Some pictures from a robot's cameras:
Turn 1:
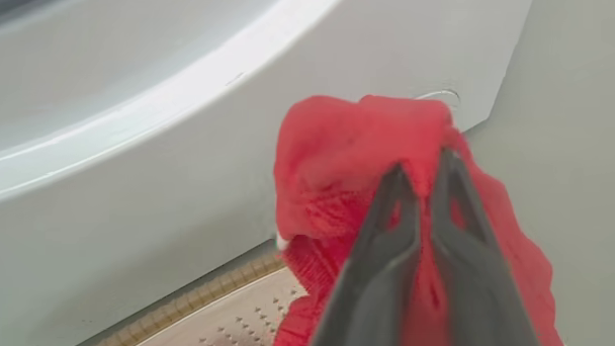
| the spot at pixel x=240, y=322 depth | 374 millimeters |
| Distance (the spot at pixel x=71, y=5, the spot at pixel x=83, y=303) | 252 millimeters |
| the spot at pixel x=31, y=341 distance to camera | 434 millimeters |
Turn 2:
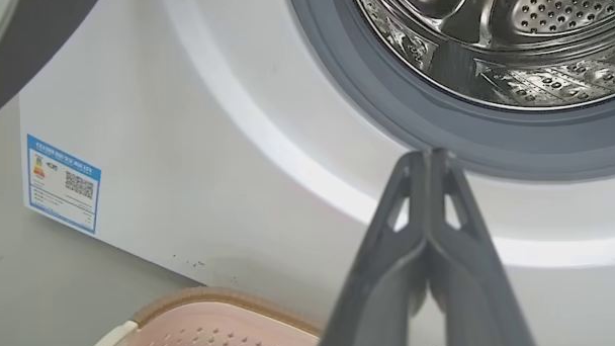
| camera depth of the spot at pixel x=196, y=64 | 383 millimeters |
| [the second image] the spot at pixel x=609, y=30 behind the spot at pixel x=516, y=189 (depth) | 231 millimeters |
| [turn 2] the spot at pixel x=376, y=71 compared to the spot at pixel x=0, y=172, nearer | the spot at pixel x=376, y=71 |
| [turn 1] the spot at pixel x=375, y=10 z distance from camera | 279 millimeters |
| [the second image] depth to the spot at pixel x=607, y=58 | 611 millimeters |
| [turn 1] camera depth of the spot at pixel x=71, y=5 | 237 millimeters |
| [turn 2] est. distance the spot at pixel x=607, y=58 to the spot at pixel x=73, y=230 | 682 millimeters |
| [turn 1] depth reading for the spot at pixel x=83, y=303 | 419 millimeters |
